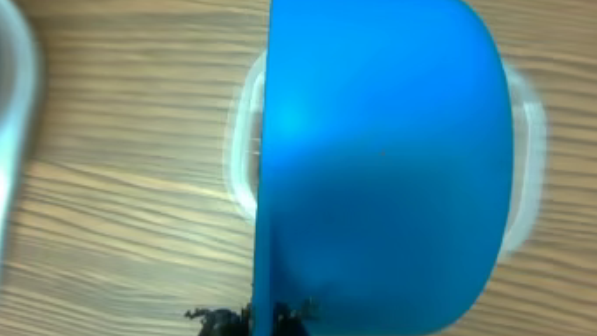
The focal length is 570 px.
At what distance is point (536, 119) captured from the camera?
369 mm

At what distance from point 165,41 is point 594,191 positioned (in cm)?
29.3

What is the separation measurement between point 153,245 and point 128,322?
5.1cm

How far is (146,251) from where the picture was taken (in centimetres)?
36.7

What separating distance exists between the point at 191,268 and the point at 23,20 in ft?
0.66

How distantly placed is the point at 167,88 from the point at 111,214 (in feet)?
0.30

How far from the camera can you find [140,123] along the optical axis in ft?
1.22

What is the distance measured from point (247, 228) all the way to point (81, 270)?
112 mm

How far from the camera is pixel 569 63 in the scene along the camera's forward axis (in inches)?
14.63

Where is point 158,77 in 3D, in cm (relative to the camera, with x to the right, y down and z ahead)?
(-9.4, -6.0, 37.3)

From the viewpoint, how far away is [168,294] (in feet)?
1.20

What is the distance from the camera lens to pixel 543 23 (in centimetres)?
37.3

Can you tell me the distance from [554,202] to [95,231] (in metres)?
0.29

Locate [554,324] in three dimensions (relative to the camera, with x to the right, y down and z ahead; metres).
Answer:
(0.156, 0.096, 0.363)

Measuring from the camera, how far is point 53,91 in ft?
1.22

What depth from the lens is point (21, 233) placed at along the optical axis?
14.48 inches

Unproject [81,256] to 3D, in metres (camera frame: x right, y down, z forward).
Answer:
(-0.142, 0.057, 0.367)

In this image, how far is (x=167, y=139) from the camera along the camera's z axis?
37.0 centimetres
